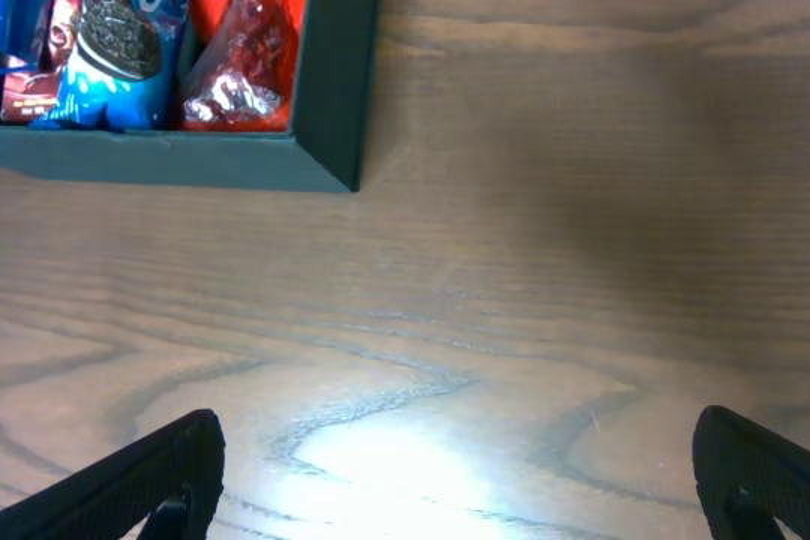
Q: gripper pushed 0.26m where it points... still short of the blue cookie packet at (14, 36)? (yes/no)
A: No.
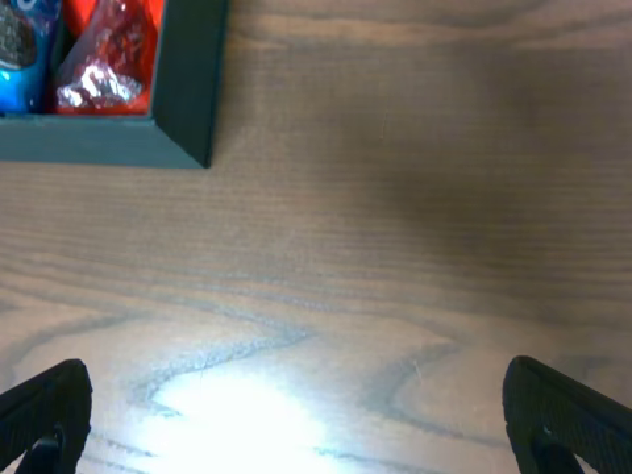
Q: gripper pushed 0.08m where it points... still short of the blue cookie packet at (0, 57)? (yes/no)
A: Yes.
